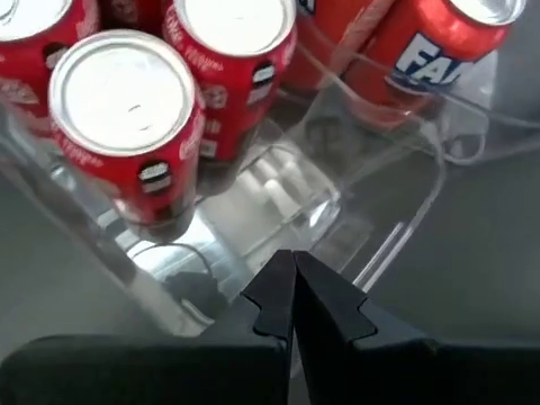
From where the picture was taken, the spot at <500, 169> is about 33.9 centimetres away.
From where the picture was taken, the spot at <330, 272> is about 8.8 centimetres away.
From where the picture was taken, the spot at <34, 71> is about 14.6 centimetres away.
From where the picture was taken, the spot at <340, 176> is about 30.3 centimetres away.
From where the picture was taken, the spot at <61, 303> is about 23.8 centimetres away.
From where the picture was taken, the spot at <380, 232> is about 30.0 centimetres away.
